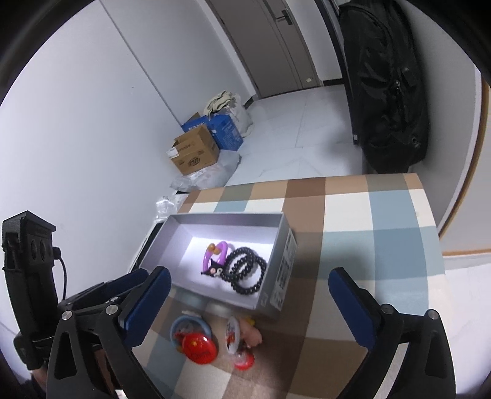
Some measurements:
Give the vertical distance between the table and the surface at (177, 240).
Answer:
Its height is 2.8 centimetres.
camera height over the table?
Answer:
It's 19.4 centimetres up.
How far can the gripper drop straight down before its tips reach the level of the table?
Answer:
The drop is 8.5 centimetres.
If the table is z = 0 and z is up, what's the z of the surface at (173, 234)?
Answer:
Its height is 3.9 centimetres.
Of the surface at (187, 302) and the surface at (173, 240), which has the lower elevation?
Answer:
It's the surface at (187, 302).
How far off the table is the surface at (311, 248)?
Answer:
Its height is 0.0 centimetres.
